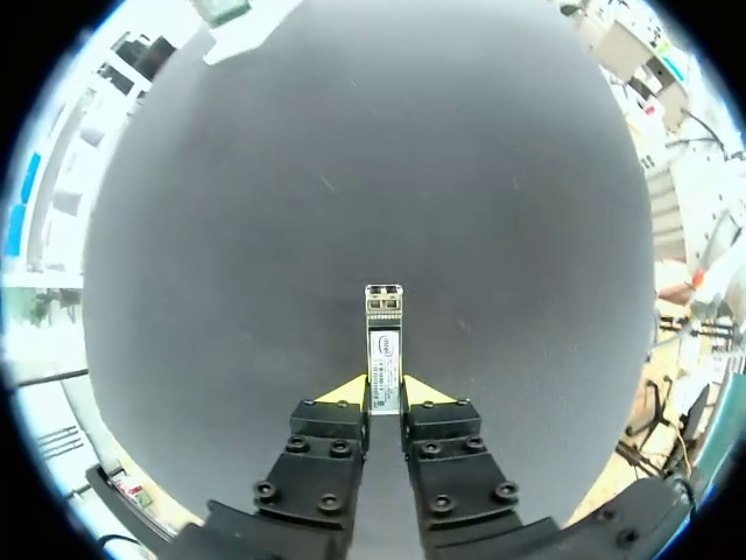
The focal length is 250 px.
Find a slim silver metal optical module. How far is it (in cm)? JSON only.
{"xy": [385, 298], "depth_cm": 9.3}
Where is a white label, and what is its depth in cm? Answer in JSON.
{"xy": [385, 341], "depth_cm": 9.4}
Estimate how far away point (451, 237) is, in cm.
10.8
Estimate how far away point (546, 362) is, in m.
0.102
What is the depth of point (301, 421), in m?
0.071
